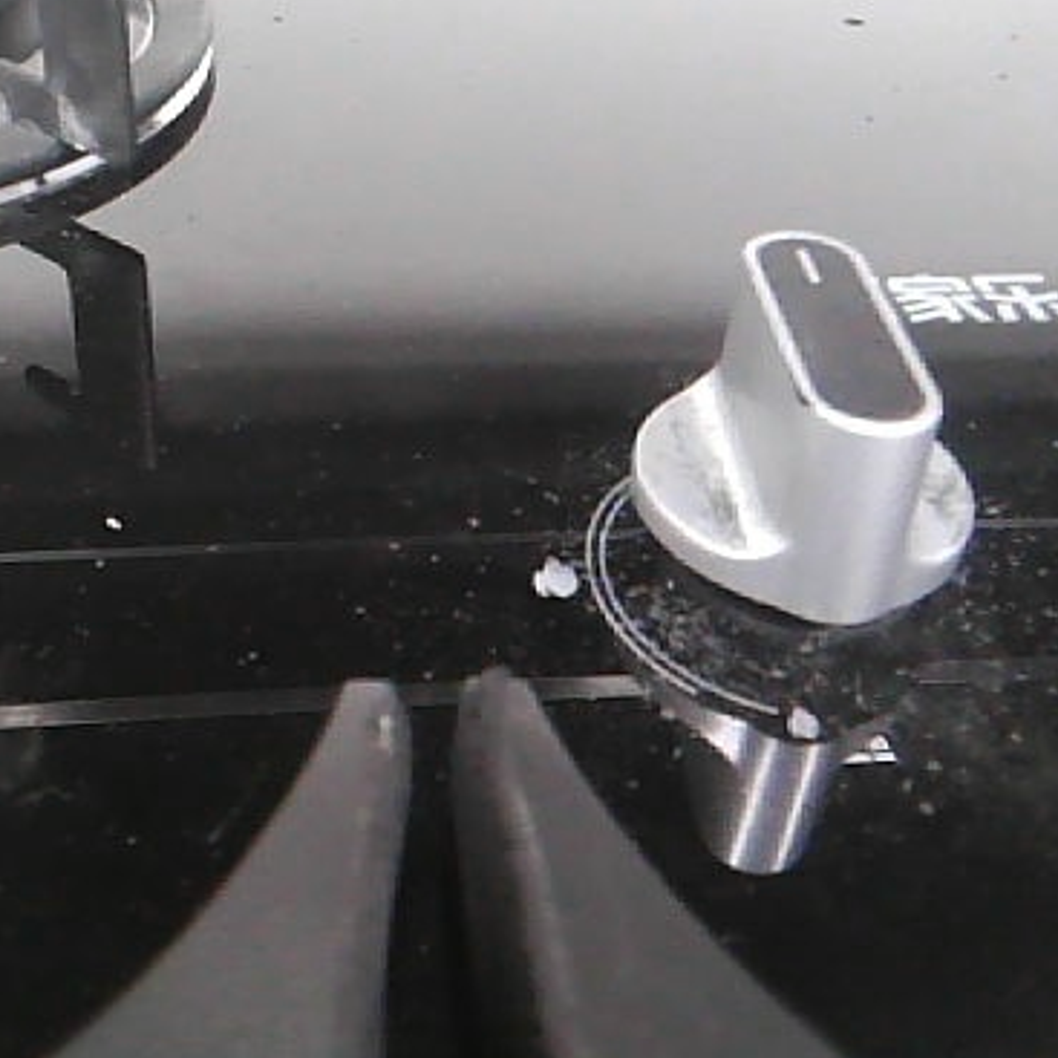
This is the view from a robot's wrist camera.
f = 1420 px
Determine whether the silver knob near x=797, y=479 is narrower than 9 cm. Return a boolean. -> true
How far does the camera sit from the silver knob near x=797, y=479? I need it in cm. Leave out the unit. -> 16.4
